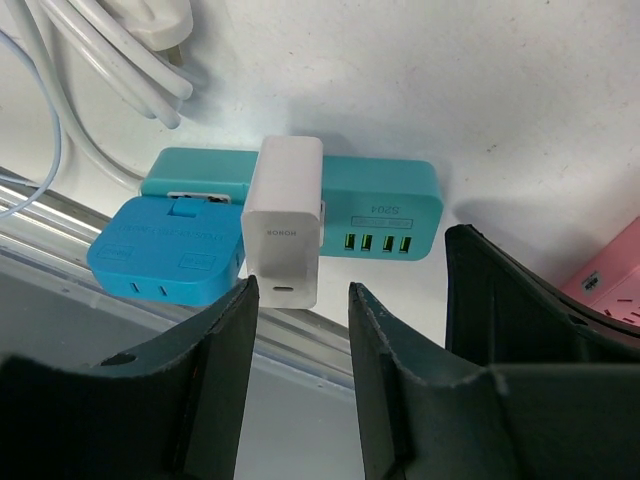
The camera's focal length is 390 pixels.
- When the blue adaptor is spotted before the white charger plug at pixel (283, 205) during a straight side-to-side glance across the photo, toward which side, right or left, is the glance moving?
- Right
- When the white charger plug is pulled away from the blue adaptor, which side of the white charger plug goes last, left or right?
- Left
